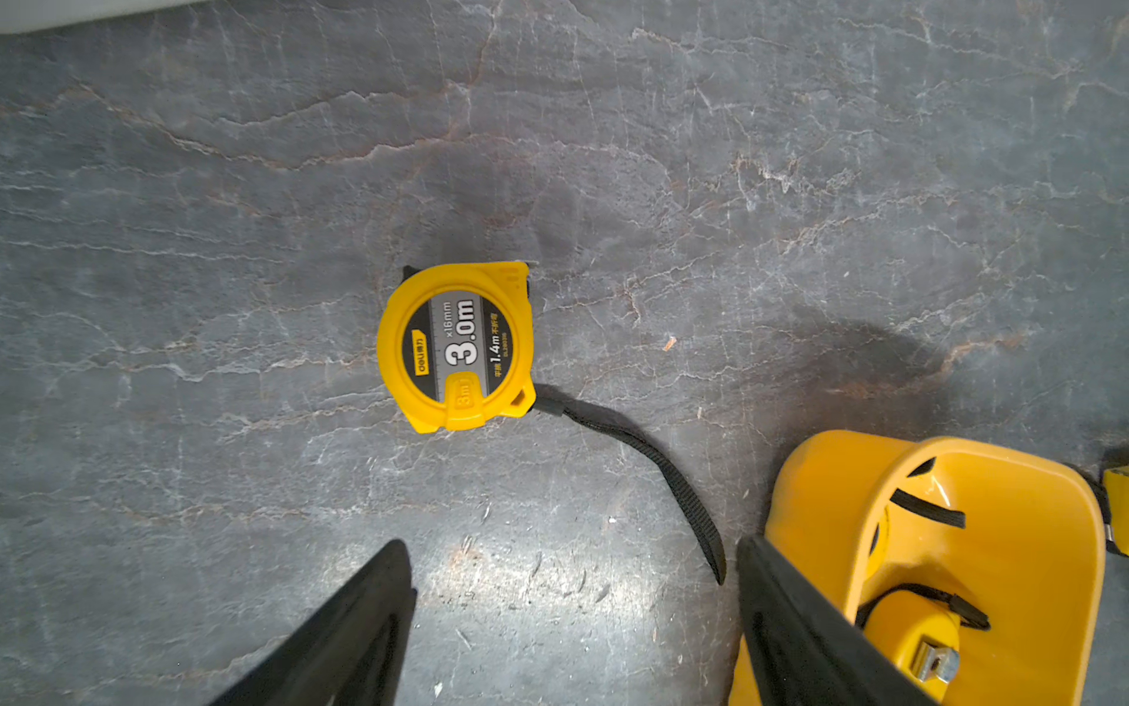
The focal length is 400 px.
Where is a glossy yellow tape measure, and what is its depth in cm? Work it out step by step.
Position in the image: (456, 322)
Edge pixels: (378, 352), (532, 342)
Apparent size = √((532 - 378)² + (352 - 342)²) = 154 px
True size ≈ 5.6 cm
Depth = focal length × true size / apparent size = 400 × 5.6 / 154 = 14.5 cm
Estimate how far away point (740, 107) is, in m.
0.208
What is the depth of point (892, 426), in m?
0.243
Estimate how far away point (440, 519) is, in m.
0.179
